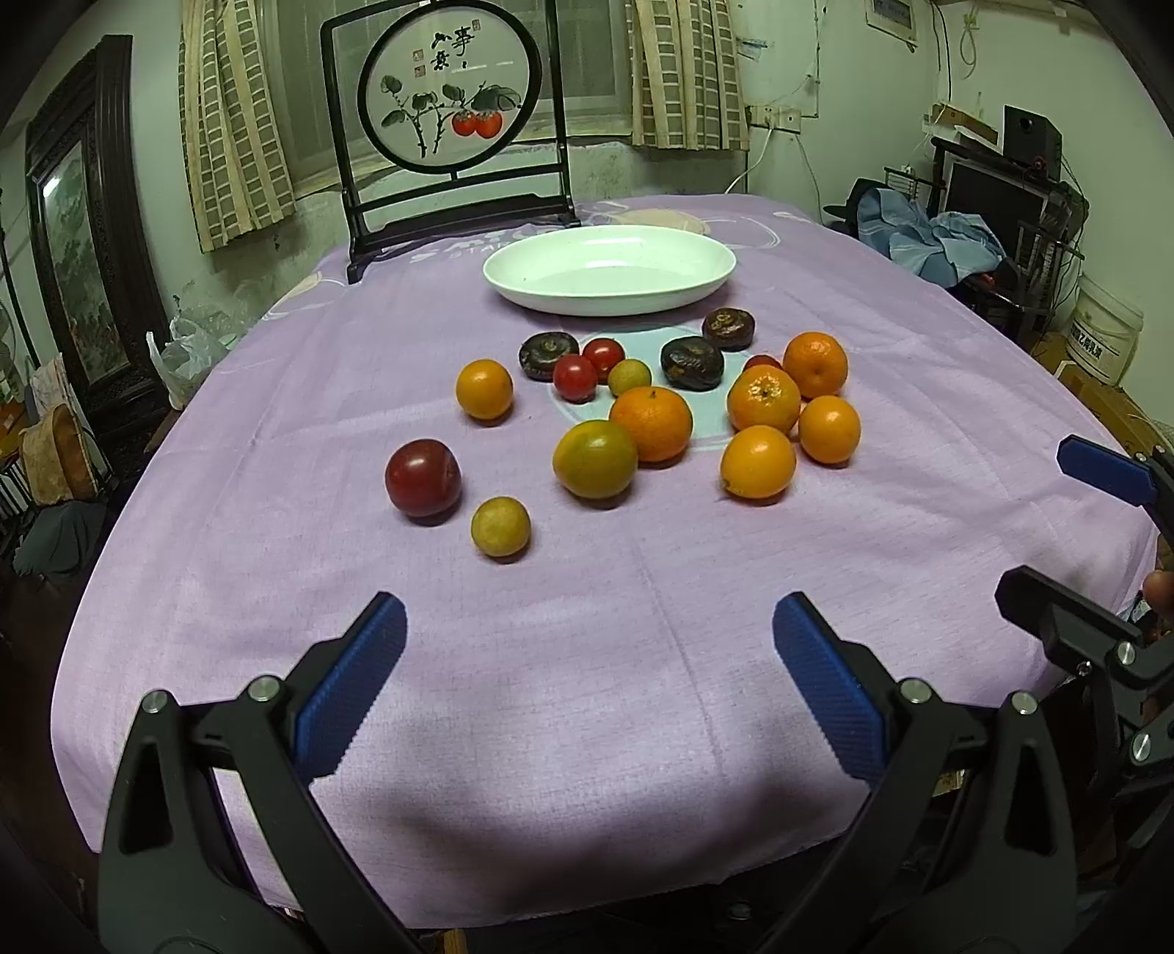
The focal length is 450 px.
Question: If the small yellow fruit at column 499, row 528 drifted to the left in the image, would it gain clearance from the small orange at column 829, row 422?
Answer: Yes.

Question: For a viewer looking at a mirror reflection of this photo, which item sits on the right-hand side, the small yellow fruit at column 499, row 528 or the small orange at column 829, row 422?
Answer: The small yellow fruit.

